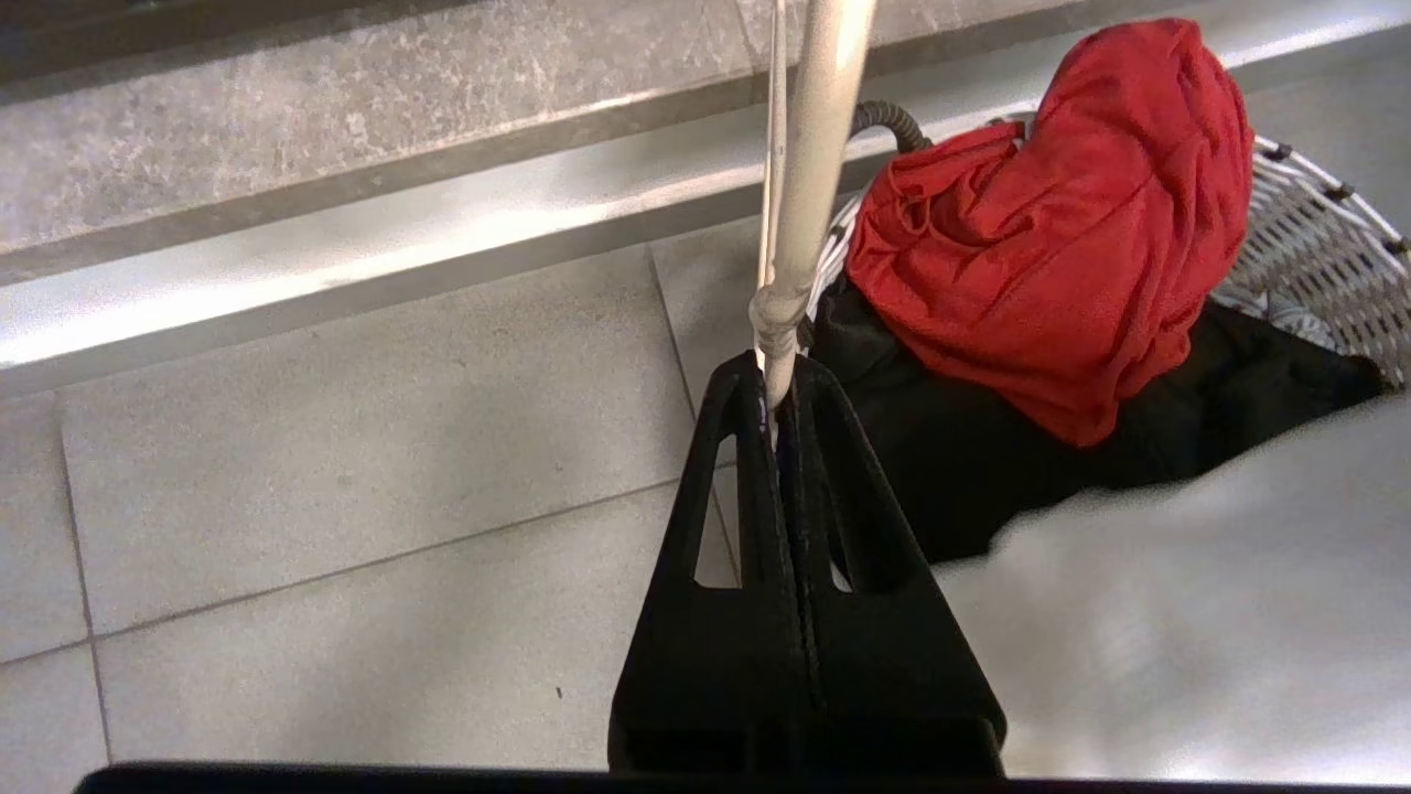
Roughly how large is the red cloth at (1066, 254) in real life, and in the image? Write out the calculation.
Physical size ≈ 19.7 cm
Edge pixels: (915, 353), (1251, 133)
Apparent size = √((1251 − 915)² + (353 − 133)²) = 402 px
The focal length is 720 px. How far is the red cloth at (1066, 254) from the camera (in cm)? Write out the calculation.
Depth = focal length × physical size ÷ apparent size = 720 × 19.7 ÷ 402 = 35.3 cm
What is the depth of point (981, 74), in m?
0.542
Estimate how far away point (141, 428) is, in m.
0.697
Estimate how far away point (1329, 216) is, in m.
0.394
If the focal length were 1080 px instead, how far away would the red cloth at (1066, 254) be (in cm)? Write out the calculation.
Depth = focal length × physical size ÷ apparent size = 1080 × 19.7 ÷ 402 = 52.9 cm
